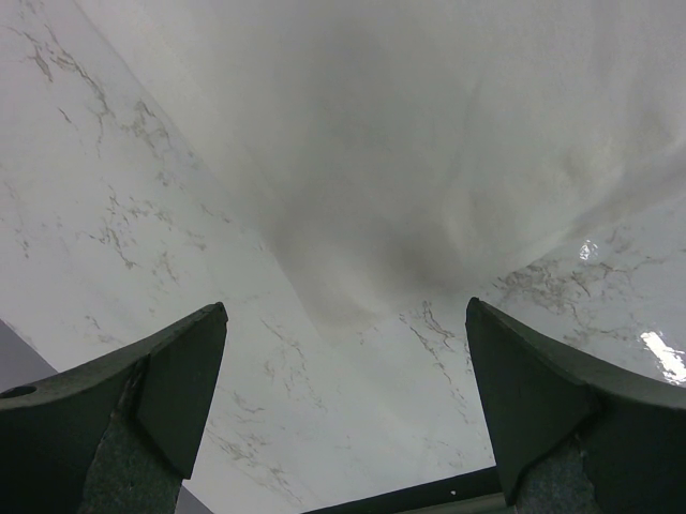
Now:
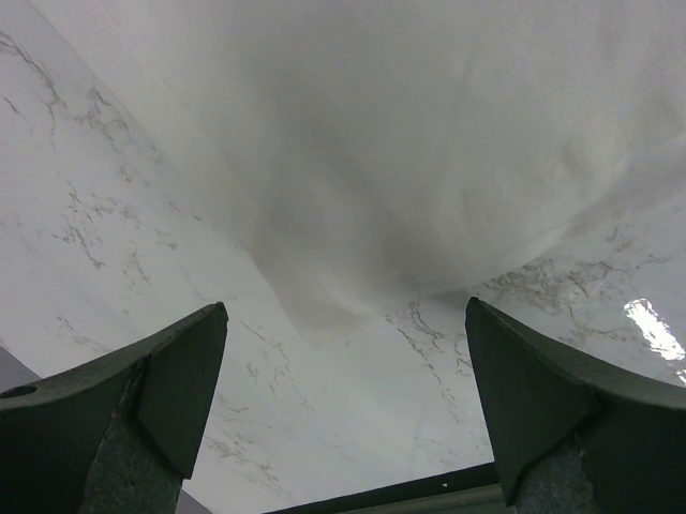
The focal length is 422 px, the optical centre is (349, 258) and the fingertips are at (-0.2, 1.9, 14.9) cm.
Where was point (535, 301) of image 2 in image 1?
[540, 301]
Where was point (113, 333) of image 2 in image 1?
[137, 332]
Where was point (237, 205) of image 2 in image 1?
[264, 207]
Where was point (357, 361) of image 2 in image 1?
[371, 360]
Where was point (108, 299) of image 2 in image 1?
[136, 298]
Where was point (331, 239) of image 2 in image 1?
[350, 239]
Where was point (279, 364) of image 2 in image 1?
[295, 363]
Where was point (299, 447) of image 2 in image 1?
[311, 448]
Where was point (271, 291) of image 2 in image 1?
[291, 290]
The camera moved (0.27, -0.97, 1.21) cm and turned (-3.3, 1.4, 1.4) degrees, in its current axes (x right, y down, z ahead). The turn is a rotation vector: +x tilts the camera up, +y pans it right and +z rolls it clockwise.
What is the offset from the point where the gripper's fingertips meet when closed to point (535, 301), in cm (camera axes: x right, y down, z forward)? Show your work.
In image 1: (540, 301)
Lens distortion: small
With the camera's turn undone = (540, 301) rotated by (3.3, -1.4, -1.4) degrees = (528, 272)
Shift in y = 272 - 301 = -29 px
Pixels from centre = 272 - 258 = 14 px
Depth = (focal length * move down - pixels from centre * move ahead) / shift = (422 * (-0.97) - 14 * 1.21) / (-29) = (-409.34 - 16.94) / (-29) = -426.28 / (-29) = 14.7 cm
Right of the camera = (x - centre x) * depth / focal length = (535 - 349) * 14.7 / 422 = 6.5 cm
Down from the camera = (y - centre y) * depth / focal length = (301 - 258) * 14.7 / 422 = 1.5 cm
From the fingertips = (right, down, depth) - fingertips = (6.5, 1.5, 14.7) - (-0.2, 1.9, 14.9) = (6.7, -0.4, -0.2) cm
If I closed now, would that point be between the fingertips? no
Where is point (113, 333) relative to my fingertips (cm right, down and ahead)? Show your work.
In image 1: (137, 332)
Lens distortion: small
With the camera's turn undone = (137, 332) rotated by (3.3, -1.4, -1.4) degrees = (127, 313)
Shift in y = 313 - 333 = -20 px
Pixels from centre = 313 - 258 = 55 px
Depth = (focal length * move down - pixels from centre * move ahead) / shift = (422 * (-0.97) - 55 * 1.21) / (-20) = (-409.34 - 66.55) / (-20) = -475.89 / (-20) = 23.8 cm
Right of the camera ≈ -13.5 cm
Down from the camera ≈ 4.3 cm
From the fingertips = (right, down, depth) - fingertips = (-13.5, 4.3, 23.8) - (-0.2, 1.9, 14.9) = (-13.3, 2.4, 8.9) cm
If I closed now, would that point be between the fingertips? no
